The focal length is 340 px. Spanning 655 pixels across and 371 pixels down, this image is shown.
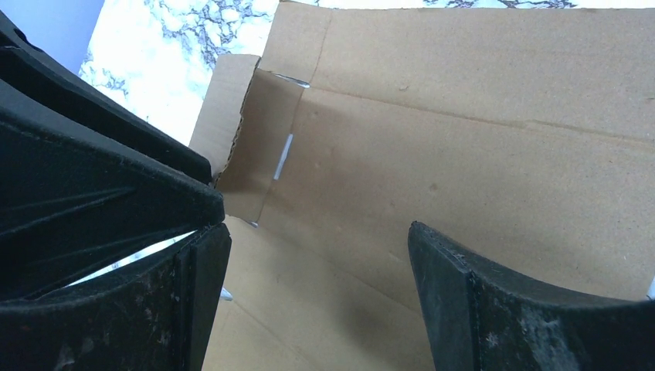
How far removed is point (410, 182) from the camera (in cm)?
16.0

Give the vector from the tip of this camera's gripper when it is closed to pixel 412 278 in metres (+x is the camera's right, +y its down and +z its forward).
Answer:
(0.043, 0.022, 0.002)

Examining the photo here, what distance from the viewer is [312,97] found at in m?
0.205

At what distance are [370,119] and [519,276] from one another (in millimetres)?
113

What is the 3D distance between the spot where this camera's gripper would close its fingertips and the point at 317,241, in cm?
3.8

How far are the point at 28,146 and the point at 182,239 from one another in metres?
0.051

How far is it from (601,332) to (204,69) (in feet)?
0.983

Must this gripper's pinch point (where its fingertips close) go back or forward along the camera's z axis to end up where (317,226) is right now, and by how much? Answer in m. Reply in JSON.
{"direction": "forward", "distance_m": 0.037}

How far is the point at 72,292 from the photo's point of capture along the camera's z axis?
0.242 feet

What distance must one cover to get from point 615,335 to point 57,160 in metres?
0.131

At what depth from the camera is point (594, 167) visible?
120mm

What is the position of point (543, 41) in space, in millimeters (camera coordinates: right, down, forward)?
(88, -60, 136)

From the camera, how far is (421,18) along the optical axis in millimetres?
170

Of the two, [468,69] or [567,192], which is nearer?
[567,192]

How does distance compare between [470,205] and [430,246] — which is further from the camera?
[470,205]

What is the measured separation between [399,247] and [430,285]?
4.1 cm

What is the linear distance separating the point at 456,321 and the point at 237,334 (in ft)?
0.519

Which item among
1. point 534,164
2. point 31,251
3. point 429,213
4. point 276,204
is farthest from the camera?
point 276,204

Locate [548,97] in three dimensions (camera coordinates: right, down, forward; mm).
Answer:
(87, -36, 132)

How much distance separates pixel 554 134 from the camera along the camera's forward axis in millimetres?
129

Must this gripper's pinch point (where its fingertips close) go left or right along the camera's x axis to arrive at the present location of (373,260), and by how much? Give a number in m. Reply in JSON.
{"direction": "right", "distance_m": 0.027}

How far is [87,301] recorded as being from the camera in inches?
2.59

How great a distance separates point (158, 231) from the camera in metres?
0.125

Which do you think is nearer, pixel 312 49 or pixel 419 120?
pixel 419 120

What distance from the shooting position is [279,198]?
0.677ft

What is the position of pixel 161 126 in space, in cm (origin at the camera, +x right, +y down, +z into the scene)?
(-15.5, -5.6, 30.7)

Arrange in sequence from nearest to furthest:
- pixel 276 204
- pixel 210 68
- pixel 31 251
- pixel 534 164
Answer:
pixel 31 251 < pixel 534 164 < pixel 276 204 < pixel 210 68
